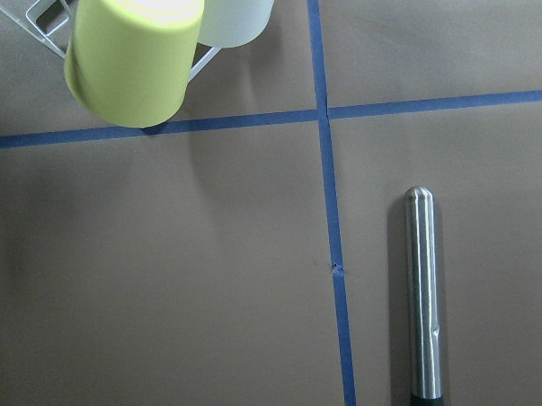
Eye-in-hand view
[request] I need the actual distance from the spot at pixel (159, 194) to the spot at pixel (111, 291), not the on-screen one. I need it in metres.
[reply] Approx. 0.092 m
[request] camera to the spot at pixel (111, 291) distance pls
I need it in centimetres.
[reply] Approx. 35.2 cm
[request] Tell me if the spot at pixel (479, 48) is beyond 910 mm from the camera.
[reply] No
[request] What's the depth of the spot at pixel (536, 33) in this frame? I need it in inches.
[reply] Approx. 14.5 in
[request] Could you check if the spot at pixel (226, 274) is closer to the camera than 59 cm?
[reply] Yes
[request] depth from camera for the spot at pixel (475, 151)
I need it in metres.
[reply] Approx. 0.365 m
